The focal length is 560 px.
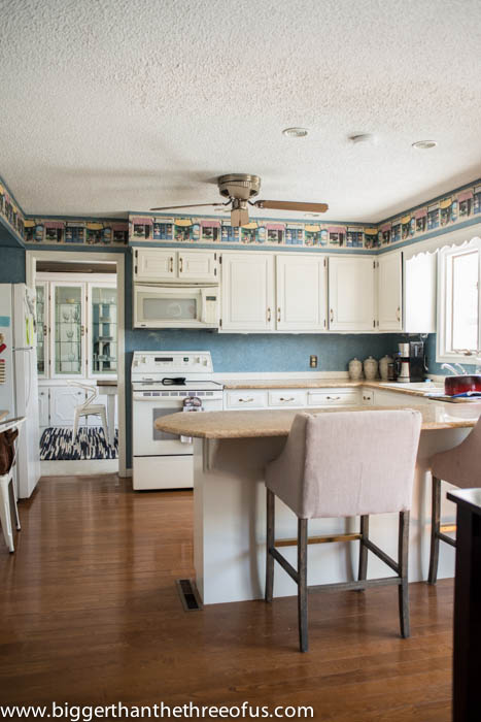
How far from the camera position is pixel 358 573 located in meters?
2.71

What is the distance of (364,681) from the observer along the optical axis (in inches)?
78.9

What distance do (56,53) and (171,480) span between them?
3.34m

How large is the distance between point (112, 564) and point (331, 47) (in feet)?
9.05

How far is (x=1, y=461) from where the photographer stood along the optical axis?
3188 millimetres

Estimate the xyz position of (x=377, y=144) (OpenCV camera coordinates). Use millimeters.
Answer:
(816, -1286, 3309)

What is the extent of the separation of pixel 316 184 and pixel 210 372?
1.95 metres

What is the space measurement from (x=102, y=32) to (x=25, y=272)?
3326 millimetres

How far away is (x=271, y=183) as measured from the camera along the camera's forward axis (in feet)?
13.6

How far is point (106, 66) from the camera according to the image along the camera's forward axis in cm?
238

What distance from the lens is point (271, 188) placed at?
14.0ft

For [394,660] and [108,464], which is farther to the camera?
[108,464]

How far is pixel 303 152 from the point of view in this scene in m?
3.44

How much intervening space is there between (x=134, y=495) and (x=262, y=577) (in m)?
2.16

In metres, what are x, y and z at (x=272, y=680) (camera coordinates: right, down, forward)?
(0.12, 1.15, 2.00)

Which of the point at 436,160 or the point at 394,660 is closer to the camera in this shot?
the point at 394,660

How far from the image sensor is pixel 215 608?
2568 mm

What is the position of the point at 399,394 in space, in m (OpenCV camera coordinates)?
(1.27, 0.27, 4.43)

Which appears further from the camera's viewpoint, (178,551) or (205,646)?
(178,551)

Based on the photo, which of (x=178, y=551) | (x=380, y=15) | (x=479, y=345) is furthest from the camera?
(x=479, y=345)

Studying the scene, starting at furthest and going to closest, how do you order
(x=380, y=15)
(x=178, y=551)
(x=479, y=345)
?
(x=479, y=345), (x=178, y=551), (x=380, y=15)

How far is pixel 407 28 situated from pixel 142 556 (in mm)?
2893

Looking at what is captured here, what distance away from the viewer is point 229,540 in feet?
8.53
